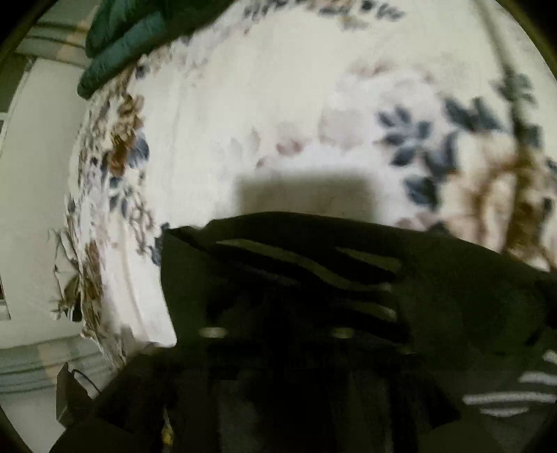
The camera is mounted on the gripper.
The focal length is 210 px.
**Distance of point (x=298, y=227) from camera < 6 inches? (Y/N)**
Y.

**Judging from the image, how far is point (x=259, y=241) from point (x=360, y=293) in inches? Reply in plain English.**
The distance is about 2.4 inches.

**Given 2 inches, is point (x=357, y=230) nearer the camera than that? (Y/N)**
N.

**Straight-line distance, point (x=258, y=220) to point (x=330, y=247) in inches? Reply in plain English.**
~1.6 inches

